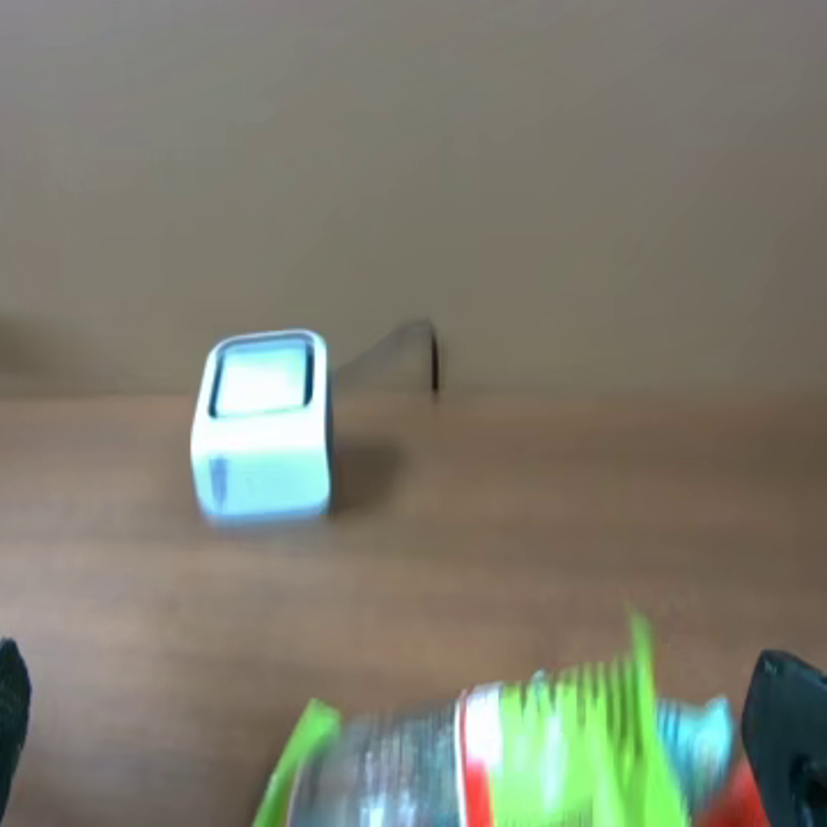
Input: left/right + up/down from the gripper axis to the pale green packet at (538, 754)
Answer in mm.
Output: 47 millimeters right, 123 millimeters down.
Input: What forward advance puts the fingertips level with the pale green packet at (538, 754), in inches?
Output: 3.7 inches.
